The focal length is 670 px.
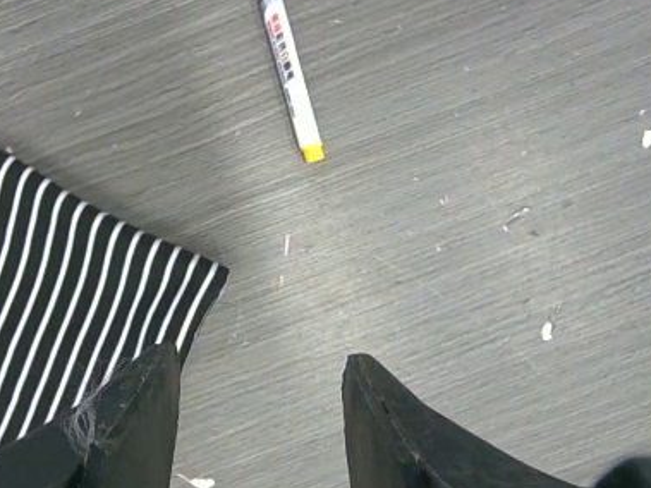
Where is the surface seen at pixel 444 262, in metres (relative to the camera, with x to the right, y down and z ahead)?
(0.057, 0.009, 0.336)

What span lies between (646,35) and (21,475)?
0.349m

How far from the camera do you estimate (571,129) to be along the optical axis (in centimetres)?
33.9

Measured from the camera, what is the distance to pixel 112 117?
1.016 ft

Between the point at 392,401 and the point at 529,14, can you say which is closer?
the point at 392,401

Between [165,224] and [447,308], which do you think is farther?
[447,308]

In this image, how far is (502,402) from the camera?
34.7 centimetres

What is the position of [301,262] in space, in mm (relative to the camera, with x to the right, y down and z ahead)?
(-12, 9, 327)

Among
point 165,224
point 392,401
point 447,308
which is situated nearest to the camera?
point 392,401

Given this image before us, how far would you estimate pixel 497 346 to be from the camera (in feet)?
1.128

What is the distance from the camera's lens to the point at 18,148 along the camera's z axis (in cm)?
30.5

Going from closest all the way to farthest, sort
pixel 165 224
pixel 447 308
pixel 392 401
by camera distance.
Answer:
pixel 392 401
pixel 165 224
pixel 447 308

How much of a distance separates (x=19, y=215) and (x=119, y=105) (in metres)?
0.068

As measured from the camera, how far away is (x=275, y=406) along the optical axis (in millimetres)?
332

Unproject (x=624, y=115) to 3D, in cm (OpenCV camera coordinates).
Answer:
(14.4, -6.1, 34.1)

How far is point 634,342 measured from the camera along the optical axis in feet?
1.157

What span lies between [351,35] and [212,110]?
0.074 metres

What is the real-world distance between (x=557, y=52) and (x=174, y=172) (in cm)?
19.1

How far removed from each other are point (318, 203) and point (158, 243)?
7.9cm

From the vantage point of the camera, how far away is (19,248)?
0.299m

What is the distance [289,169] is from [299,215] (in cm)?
2.3

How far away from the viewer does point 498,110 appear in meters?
0.333

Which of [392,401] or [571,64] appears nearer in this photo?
[392,401]
